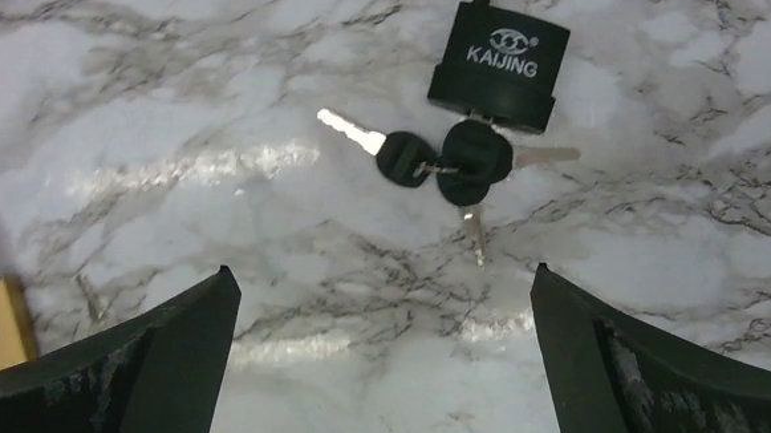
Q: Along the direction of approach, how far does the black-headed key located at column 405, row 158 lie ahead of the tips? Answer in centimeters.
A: Around 10.8 centimeters forward.
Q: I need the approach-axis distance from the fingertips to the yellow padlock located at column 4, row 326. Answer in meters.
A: 0.051 meters forward.
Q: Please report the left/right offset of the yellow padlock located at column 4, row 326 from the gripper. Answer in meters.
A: It comes to 0.204 meters to the left.
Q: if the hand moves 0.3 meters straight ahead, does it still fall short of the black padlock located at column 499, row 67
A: No
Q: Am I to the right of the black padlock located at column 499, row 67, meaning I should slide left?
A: No
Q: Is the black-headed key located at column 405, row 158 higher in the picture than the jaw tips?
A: Yes.
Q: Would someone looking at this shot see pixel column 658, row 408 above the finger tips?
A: No.
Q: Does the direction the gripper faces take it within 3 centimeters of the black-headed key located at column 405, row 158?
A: No
